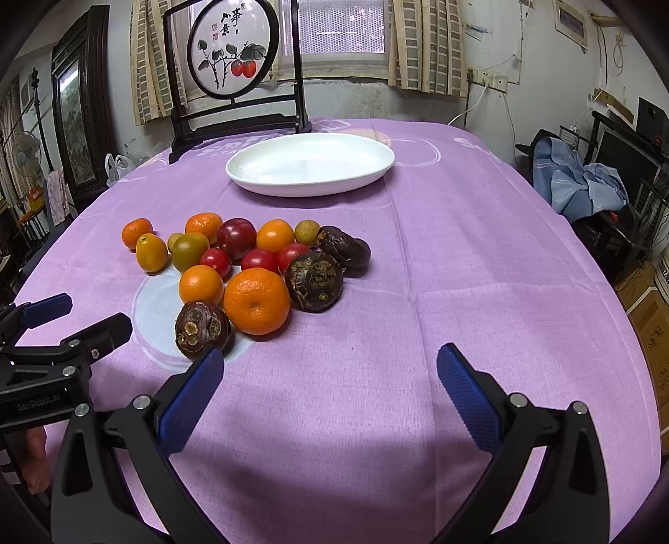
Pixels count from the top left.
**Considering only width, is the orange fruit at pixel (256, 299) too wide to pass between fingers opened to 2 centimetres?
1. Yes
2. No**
1

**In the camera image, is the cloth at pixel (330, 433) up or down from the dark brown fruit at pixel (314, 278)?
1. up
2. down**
2

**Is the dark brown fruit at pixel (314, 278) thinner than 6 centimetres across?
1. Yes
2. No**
1

